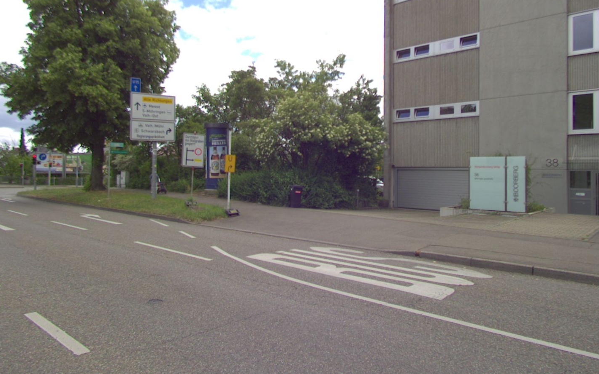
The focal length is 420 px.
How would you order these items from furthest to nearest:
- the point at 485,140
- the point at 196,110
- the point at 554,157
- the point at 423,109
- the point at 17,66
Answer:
1. the point at 196,110
2. the point at 17,66
3. the point at 423,109
4. the point at 485,140
5. the point at 554,157

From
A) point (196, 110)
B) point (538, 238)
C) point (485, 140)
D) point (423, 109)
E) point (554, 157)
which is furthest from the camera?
point (196, 110)

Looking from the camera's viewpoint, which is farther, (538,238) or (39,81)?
(39,81)

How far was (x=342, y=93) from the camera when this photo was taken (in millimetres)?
25114

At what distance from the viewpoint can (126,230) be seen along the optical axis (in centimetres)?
1212

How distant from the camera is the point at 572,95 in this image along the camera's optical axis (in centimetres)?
1745

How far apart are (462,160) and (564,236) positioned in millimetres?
11745

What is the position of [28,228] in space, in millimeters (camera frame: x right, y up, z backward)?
(-7766, -1152, -12094)

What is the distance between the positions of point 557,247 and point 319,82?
1558 centimetres

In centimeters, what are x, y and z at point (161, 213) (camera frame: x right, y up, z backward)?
(-518, -98, -1589)

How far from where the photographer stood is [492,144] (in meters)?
19.5

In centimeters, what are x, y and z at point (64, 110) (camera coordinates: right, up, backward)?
(-1302, 411, -2303)

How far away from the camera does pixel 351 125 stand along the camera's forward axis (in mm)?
18977

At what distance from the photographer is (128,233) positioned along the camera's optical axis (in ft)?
37.8

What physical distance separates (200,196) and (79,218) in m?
10.00

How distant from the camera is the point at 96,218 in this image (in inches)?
629

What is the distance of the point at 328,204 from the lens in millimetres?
19061

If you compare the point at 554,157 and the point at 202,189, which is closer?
the point at 554,157

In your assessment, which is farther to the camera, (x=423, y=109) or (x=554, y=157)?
(x=423, y=109)

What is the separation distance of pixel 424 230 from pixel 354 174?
10.8 meters

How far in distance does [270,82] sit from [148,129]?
7.42 metres

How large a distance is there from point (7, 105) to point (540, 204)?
94.2ft

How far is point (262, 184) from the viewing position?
18826mm
